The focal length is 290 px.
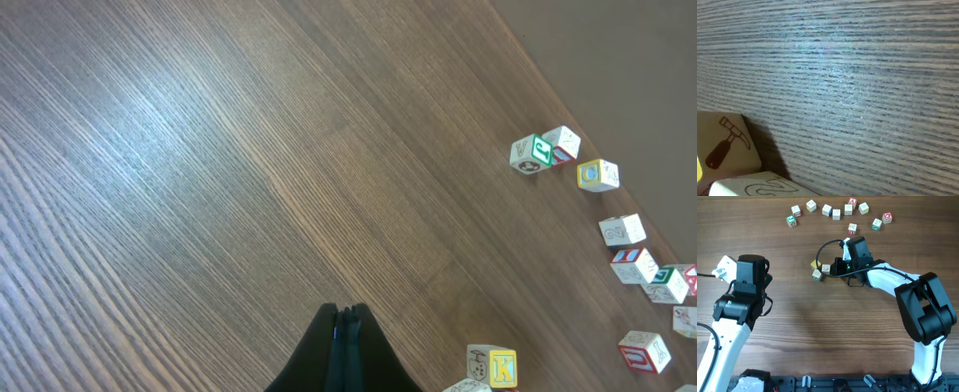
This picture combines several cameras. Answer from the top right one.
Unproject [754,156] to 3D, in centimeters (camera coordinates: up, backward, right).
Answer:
(-2.5, -12.4, -3.2)

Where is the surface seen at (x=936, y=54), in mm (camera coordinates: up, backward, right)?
(13, -91, 33)

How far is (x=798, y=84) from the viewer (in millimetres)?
119

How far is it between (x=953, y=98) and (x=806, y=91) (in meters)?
0.05

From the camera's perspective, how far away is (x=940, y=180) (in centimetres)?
8.7

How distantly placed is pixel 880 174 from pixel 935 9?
0.182 feet

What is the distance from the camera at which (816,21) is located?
0.12 m

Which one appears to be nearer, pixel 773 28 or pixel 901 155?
pixel 901 155

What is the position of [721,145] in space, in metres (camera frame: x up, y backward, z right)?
(-0.019, -0.114, -0.042)

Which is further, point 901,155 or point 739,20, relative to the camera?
point 739,20

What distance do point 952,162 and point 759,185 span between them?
0.07 m

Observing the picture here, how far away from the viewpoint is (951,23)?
8.9 centimetres

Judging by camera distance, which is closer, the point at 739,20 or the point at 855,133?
the point at 855,133

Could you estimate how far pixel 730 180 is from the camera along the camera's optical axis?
102 millimetres

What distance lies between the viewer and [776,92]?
125 mm

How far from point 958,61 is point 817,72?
5.0cm

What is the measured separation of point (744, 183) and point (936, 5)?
87mm

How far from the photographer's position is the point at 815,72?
0.12m

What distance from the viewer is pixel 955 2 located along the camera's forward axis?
0.09 metres

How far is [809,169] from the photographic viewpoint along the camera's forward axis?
0.370 feet
